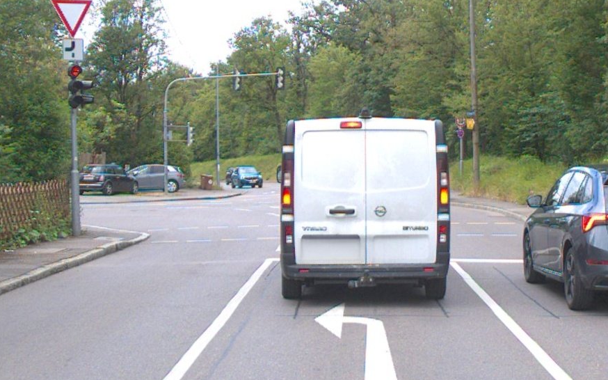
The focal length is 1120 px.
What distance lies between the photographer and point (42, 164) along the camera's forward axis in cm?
2284

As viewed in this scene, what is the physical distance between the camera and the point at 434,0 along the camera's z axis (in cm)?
7294

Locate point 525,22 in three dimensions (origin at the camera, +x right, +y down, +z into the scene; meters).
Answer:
(9.58, -6.89, 48.03)

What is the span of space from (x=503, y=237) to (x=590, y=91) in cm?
1834

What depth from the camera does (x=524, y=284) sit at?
13.9 meters

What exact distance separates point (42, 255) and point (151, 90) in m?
56.5

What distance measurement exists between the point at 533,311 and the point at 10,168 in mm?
14029

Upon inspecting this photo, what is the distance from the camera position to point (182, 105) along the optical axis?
75.7 m

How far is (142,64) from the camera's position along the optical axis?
240 feet

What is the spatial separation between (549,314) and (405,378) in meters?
3.68

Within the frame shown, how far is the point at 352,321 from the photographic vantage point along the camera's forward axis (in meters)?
10.7

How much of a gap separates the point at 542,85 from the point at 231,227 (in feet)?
83.0

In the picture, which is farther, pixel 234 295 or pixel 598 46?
pixel 598 46

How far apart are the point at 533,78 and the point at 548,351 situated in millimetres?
40422

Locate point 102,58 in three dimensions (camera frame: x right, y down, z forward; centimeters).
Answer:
(-1281, -798, 7244)

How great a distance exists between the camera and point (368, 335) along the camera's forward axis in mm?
9933

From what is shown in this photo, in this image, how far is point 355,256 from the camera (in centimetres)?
1182

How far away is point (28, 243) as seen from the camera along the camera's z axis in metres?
19.6

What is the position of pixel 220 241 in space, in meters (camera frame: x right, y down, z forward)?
(-1.64, 0.96, 22.33)
